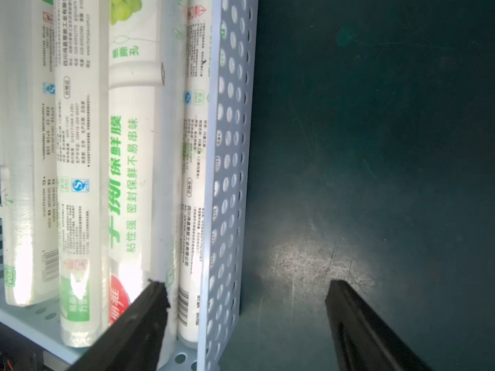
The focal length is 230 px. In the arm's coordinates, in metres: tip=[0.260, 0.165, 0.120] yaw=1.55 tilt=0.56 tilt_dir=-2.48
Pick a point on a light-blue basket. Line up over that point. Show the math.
Light-blue basket: at (35, 322)
Spot straight below the gripper: (293, 226)
Error right in the image ~ -0.215 m
Error up in the image ~ -0.085 m
Image right, in the arm's axes = (cos(yaw), sin(yaw)) = (cos(1.55), sin(1.55)) = (0.021, 1.000)
Image up, in the arm's axes = (-sin(yaw), cos(yaw)) = (-1.000, 0.021)
Move = error right * image right + error up * image up = -0.215 * (0.021, 1.000) + (-0.085) * (-1.000, 0.021) = (0.080, -0.217) m
New position = tip + move = (0.260, 0.165) + (0.080, -0.217) = (0.340, -0.052) m
Distance to move = sqrt(0.080**2 + (-0.217)**2) = 0.231 m
Already lined up (within 0.02 m)? 0.231 >= 0.02, so no
